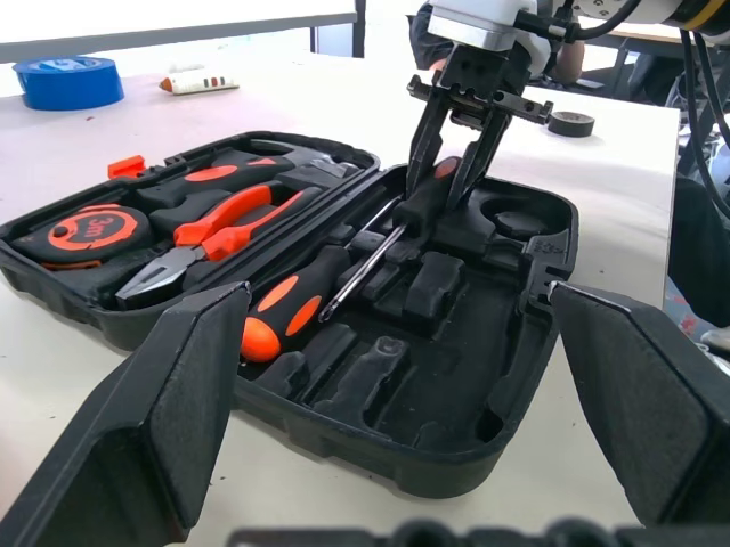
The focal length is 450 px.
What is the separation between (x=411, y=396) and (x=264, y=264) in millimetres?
98

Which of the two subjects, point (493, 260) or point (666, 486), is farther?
point (493, 260)

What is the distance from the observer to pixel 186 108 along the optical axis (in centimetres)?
57.1

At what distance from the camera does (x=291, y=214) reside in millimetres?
273

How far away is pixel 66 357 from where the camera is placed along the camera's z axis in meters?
0.207

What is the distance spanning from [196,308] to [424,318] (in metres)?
0.148

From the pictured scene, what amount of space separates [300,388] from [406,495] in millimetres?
55

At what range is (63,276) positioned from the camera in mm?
220

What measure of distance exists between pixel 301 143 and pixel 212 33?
0.823 meters

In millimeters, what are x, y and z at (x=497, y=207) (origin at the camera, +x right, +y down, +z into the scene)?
(94, -49, 315)

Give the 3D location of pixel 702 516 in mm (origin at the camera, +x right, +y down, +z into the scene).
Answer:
(46, 33, 61)

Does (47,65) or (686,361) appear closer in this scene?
(686,361)

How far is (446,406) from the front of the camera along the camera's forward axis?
182 millimetres

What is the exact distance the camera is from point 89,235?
0.819 ft

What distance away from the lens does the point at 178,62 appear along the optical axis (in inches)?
27.45

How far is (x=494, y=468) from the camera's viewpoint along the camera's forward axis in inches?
6.57

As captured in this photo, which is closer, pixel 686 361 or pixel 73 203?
pixel 686 361
